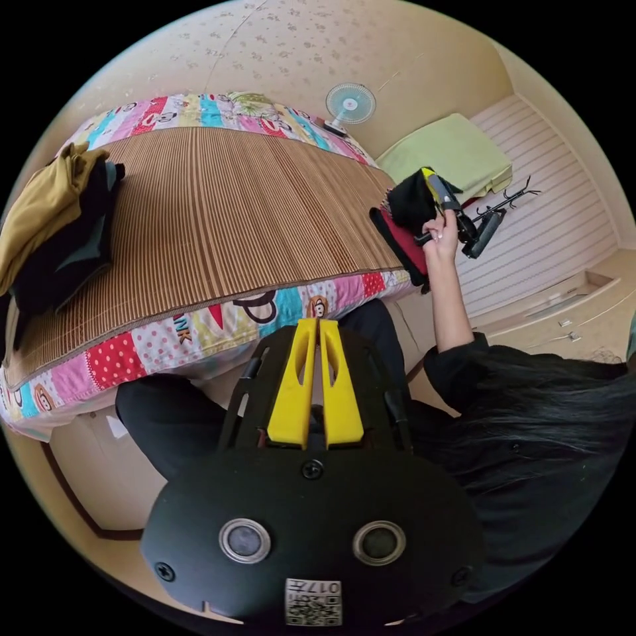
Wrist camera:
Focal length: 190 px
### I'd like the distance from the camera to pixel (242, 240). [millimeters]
About 362 mm.

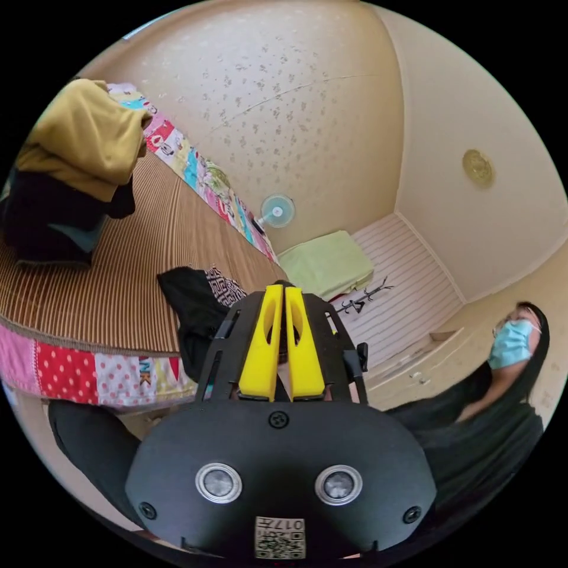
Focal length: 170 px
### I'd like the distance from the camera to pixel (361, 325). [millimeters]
About 2382 mm.

